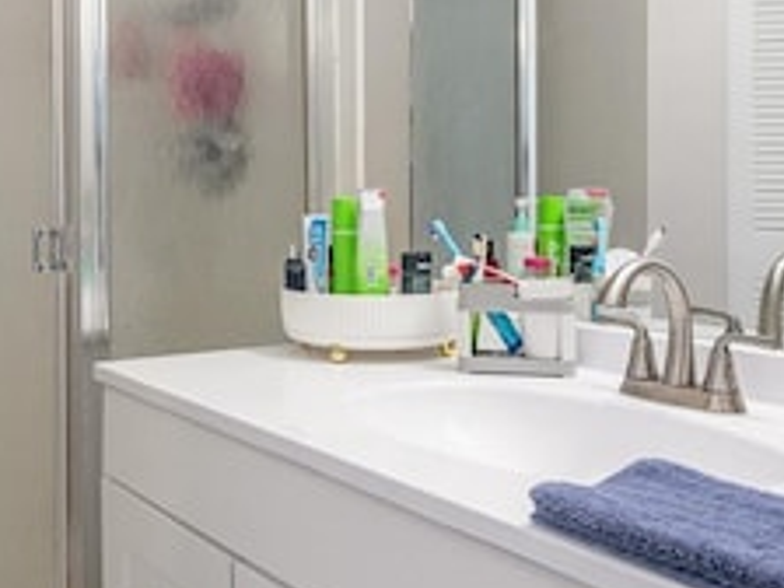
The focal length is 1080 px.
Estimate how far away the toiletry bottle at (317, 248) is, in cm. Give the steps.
Endpoints: (317, 212), (317, 293)
Real span ≈ 11.3 cm
Apparent span = 293 - 212 = 81 px
Distance from the camera = focal length · real span / apparent span = 1080 · 11.3 / 81 = 150.7 cm
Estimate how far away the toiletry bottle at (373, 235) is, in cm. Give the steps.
Endpoints: (372, 188), (374, 294)
Real span ≈ 14.5 cm
Apparent span = √((374 - 372)² + (294 - 188)²) = 106 px
Distance from the camera = focal length · real span / apparent span = 1080 · 14.5 / 106 = 147.7 cm
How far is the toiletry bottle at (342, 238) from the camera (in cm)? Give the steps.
Endpoints: (344, 194), (344, 294)
Real span ≈ 13.8 cm
Apparent span = 294 - 194 = 100 px
Distance from the camera = focal length · real span / apparent span = 1080 · 13.8 / 100 = 149.0 cm
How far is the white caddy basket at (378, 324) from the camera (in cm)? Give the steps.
Endpoints: (281, 324), (457, 325)
Real span ≈ 23.6 cm
Apparent span = √((457 - 281)² + (325 - 324)²) = 176 px
Distance from the camera = focal length · real span / apparent span = 1080 · 23.6 / 176 = 144.8 cm
